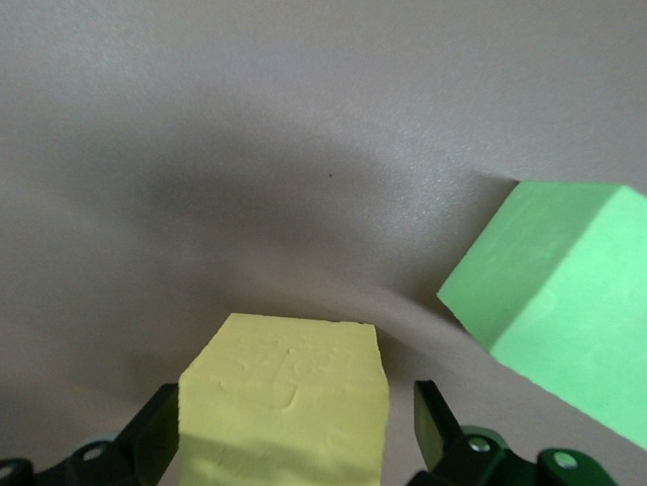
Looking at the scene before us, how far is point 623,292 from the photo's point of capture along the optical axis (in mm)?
103

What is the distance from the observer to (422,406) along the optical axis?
0.442ft

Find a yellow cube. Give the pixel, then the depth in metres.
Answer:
[287,406], 0.113 metres

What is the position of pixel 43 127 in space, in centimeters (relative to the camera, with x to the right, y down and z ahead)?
(-11.5, -4.8, 15.9)

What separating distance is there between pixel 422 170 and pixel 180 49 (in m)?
0.11

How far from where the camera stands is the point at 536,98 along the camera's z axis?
0.15m

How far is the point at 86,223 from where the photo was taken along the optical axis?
6.48 inches

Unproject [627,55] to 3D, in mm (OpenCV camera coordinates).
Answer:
(114, -72, 147)

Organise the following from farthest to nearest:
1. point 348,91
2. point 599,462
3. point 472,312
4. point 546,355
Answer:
point 599,462 > point 348,91 > point 472,312 > point 546,355

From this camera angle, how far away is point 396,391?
172 mm

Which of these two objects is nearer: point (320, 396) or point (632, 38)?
point (320, 396)

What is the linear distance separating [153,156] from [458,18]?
13.1 cm

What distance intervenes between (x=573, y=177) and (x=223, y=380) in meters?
0.15

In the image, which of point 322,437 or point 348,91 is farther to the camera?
point 348,91

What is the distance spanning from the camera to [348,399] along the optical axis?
0.11 meters

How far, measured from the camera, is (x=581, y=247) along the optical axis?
10.2 cm

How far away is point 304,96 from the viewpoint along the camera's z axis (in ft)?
0.50

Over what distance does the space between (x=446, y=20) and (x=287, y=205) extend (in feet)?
0.31
